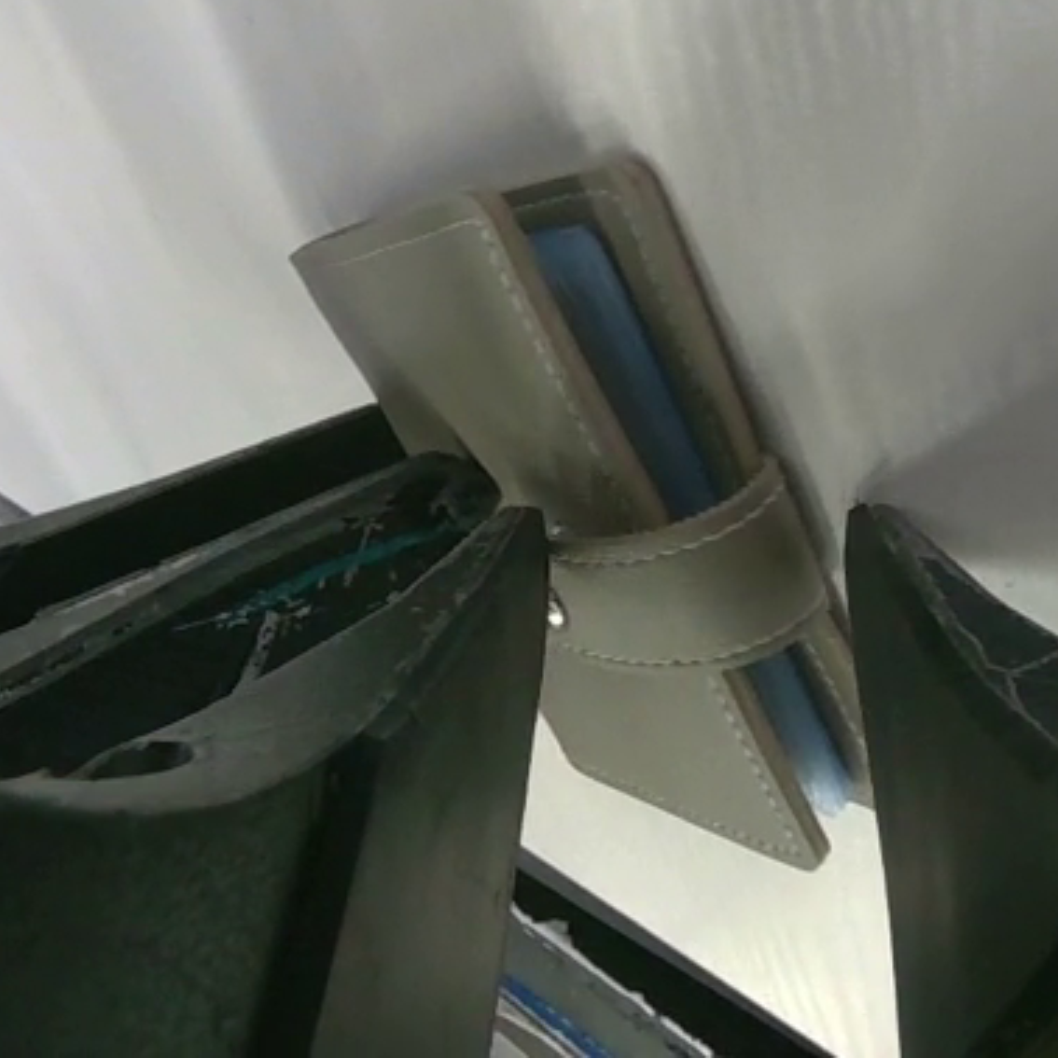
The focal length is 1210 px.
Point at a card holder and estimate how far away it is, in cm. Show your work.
Pixel: (535, 379)
Edges: (460, 194), (823, 854)
Size in pixels = sqrt((823 - 460)**2 + (854 - 194)**2) = 753 px
Physical size ~ 9.9 cm
Depth = focal length * physical size / size in pixels = 1210 * 9.9 / 753 = 15.9 cm
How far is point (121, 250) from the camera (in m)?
0.286
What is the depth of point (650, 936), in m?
0.299
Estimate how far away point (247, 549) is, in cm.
16.3
